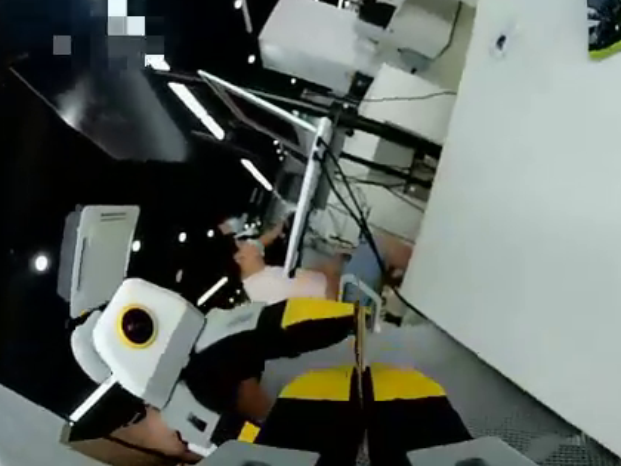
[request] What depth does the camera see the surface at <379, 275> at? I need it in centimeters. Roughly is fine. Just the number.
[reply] 153
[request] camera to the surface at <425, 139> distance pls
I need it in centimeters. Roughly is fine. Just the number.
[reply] 67
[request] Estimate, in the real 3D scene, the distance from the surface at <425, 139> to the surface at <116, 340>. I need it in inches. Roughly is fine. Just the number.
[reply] 28
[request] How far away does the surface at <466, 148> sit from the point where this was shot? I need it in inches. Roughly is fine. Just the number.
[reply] 14
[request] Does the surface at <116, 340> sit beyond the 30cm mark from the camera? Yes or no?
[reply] no
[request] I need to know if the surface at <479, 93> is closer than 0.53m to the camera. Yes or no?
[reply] yes
